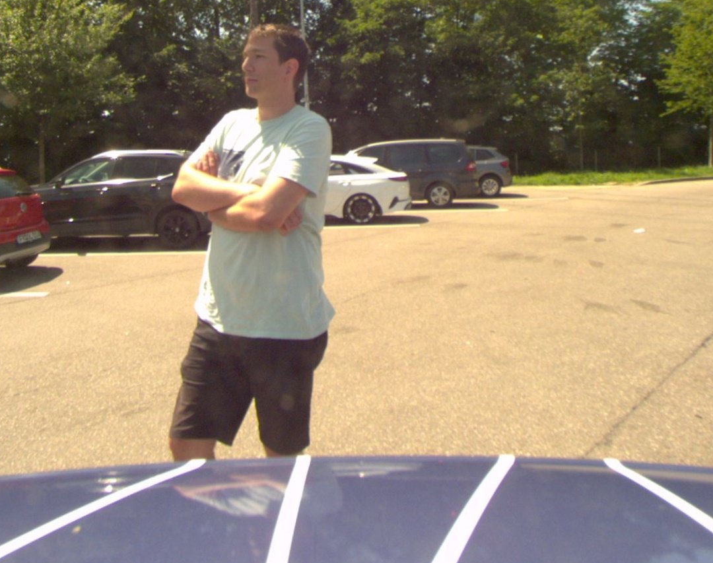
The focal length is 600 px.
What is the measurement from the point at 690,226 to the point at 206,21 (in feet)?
74.3

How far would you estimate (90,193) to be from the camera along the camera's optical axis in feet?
29.7

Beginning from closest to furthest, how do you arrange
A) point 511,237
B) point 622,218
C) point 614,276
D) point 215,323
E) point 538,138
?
point 215,323 → point 614,276 → point 511,237 → point 622,218 → point 538,138

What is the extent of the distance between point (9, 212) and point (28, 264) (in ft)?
2.36

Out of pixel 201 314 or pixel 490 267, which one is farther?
pixel 490 267

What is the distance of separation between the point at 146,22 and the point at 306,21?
829cm

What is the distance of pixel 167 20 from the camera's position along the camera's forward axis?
2242 centimetres

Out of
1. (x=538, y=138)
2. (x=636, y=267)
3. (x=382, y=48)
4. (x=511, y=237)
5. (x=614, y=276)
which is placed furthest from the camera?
(x=538, y=138)

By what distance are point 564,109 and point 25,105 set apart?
935 inches

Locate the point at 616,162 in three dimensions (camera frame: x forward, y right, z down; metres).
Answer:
(35.43, 14.85, -6.97)

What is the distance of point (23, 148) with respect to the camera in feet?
65.9

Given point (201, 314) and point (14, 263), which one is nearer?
point (201, 314)

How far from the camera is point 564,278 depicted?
7.71 meters

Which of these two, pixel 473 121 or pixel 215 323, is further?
pixel 473 121

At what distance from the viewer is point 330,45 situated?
26.0 metres

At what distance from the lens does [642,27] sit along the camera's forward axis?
3588 centimetres

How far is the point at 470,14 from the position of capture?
29946 mm

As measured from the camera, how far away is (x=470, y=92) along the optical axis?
26.7 metres

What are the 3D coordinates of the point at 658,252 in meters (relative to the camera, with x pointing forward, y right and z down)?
(9.30, 4.37, -0.49)

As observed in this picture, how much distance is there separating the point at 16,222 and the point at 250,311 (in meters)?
6.56

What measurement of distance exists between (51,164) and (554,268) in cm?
1942

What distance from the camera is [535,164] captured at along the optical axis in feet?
113

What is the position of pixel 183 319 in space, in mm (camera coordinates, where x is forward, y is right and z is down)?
(1962, -562, 116)
